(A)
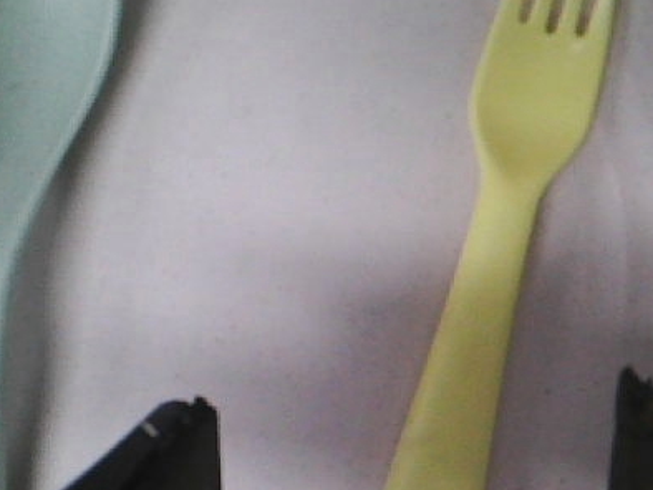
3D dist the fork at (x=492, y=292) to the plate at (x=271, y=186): 53 mm.
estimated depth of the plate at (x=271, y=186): 180 mm.
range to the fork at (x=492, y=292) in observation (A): 166 mm.
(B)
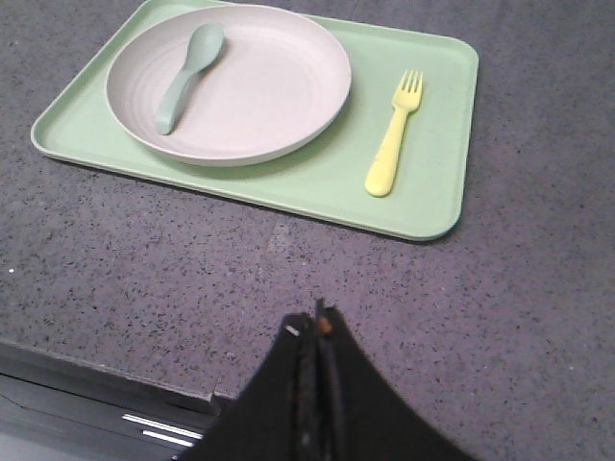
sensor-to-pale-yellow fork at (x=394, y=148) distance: 409 mm.
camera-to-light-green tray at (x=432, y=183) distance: 394 mm.
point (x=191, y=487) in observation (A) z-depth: 104 mm.
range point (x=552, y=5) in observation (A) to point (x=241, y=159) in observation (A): 75 mm.
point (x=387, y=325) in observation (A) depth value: 178 mm.
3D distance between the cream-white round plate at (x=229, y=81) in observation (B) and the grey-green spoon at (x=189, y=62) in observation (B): 44 mm.
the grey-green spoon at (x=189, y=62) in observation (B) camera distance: 474 mm.
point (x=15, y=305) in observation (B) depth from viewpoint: 330 mm.
